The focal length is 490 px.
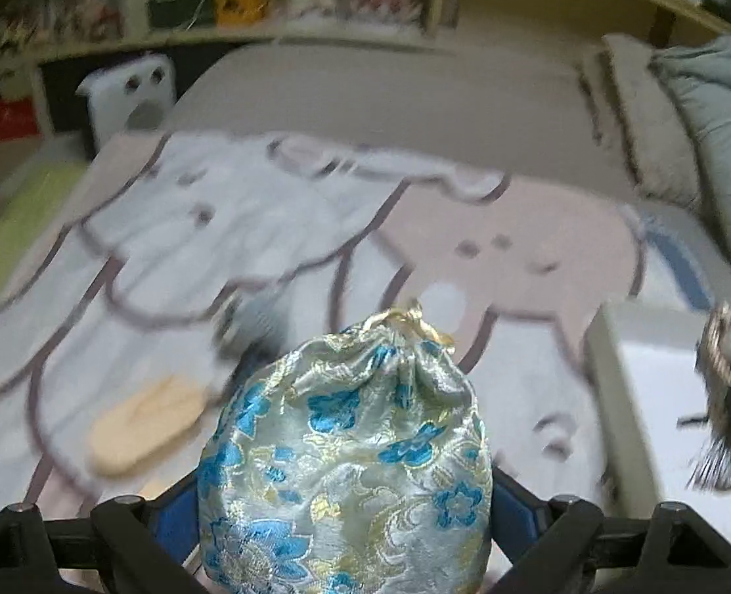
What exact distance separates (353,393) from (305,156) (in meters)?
0.510

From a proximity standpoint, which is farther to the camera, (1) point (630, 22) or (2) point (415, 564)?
(1) point (630, 22)

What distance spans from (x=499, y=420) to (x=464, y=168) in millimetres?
357

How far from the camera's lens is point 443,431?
0.391ft

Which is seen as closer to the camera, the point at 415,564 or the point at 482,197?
the point at 415,564

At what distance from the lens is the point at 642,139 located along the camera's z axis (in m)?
0.718

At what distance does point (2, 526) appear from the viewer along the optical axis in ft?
0.222

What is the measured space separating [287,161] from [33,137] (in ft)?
3.576

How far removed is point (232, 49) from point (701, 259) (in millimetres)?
1049

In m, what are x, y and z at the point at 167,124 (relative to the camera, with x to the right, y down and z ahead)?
(-0.295, -0.271, 0.673)

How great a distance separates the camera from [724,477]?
166mm

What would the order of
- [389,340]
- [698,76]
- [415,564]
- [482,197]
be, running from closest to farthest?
[415,564]
[389,340]
[482,197]
[698,76]

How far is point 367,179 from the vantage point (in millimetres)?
568

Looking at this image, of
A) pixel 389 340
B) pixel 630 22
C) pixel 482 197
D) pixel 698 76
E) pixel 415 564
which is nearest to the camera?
pixel 415 564

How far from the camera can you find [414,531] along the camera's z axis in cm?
10.8

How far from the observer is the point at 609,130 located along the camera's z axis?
0.813 metres

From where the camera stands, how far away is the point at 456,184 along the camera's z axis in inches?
22.88

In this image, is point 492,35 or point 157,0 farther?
point 492,35

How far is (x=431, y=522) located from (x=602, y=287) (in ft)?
1.469

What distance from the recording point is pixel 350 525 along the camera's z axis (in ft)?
0.355

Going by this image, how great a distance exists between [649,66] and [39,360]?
102.8 centimetres

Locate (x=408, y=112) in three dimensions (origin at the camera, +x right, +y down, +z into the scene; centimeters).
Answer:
(7.1, -30.3, 75.9)

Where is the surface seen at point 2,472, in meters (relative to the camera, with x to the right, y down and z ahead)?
(-0.249, 0.111, 0.251)
